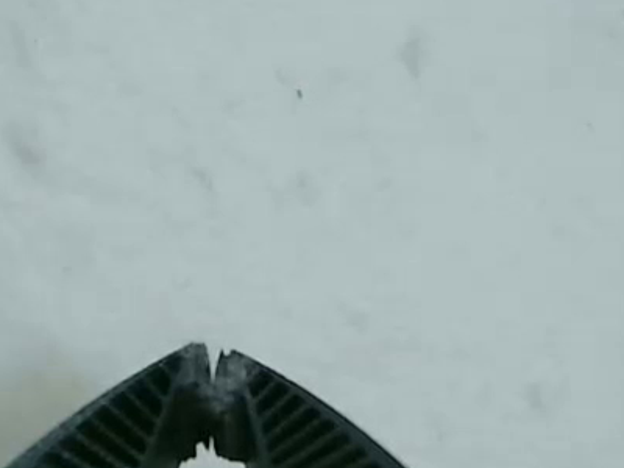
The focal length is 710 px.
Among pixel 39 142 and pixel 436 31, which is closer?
pixel 39 142

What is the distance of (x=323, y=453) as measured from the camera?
0.104m

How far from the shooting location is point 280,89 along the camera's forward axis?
0.240m

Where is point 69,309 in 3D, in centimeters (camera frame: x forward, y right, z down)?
(20.2, -7.1, 2.2)

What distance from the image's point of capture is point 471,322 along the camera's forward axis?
23.9cm

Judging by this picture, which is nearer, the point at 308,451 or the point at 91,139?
the point at 308,451

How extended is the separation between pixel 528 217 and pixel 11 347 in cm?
17.5

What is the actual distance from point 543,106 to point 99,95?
158mm

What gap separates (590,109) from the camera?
27.4 centimetres

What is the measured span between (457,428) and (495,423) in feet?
0.043

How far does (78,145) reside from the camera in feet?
0.707

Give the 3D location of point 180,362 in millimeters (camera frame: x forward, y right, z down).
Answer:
(128, -24, 24)

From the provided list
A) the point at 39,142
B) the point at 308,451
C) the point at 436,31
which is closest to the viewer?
the point at 308,451

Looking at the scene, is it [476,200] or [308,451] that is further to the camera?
[476,200]

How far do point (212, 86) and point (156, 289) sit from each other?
71 mm

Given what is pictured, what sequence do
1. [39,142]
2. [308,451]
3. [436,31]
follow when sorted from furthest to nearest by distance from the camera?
[436,31] > [39,142] > [308,451]

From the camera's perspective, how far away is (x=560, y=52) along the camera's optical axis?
0.908ft

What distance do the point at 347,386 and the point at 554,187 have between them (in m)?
0.105

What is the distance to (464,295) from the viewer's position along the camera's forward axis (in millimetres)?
240

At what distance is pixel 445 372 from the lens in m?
0.231

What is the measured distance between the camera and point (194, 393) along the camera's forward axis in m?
0.121

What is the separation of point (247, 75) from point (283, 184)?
40 mm

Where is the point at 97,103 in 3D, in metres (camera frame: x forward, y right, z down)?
(0.221, -0.068, -0.041)
